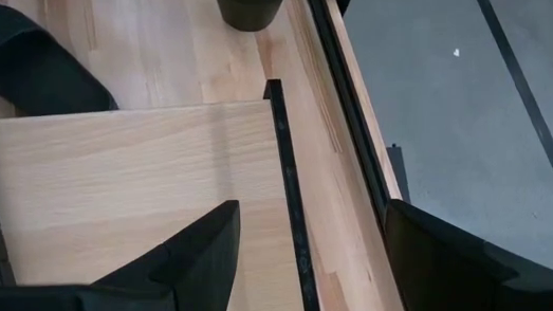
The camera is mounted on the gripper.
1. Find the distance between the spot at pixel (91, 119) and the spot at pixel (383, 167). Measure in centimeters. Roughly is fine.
34
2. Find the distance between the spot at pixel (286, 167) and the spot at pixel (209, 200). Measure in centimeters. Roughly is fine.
7
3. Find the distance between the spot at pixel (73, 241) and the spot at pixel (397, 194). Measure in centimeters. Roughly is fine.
36
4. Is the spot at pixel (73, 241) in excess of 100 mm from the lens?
yes
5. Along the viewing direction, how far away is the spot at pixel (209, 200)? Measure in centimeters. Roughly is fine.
27
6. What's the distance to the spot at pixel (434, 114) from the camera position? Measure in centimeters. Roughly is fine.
152
